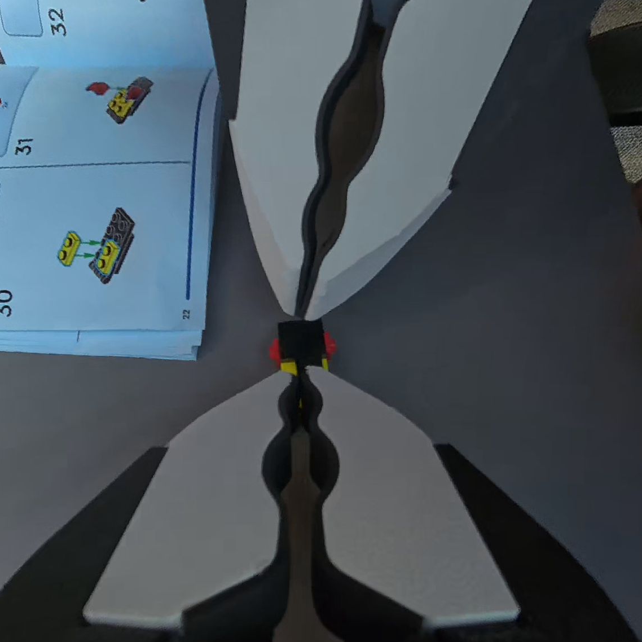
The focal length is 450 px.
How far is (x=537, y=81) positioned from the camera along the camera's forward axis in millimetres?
119

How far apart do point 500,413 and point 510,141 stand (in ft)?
0.39

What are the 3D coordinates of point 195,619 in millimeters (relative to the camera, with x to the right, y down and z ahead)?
(-17, 42, 56)

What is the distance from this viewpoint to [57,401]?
160 millimetres

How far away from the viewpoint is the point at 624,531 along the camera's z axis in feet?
0.47

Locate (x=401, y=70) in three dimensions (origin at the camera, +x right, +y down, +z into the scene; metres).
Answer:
(0.019, -0.056, 0.121)

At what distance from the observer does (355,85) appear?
224 mm

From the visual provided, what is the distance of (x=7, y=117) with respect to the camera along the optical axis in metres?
0.20

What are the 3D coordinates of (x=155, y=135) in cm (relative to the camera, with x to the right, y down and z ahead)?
(-6.3, -6.6, 18.8)

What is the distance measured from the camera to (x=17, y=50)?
22.3cm

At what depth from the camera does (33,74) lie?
212mm

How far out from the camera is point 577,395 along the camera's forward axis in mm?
164

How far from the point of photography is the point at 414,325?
0.18m
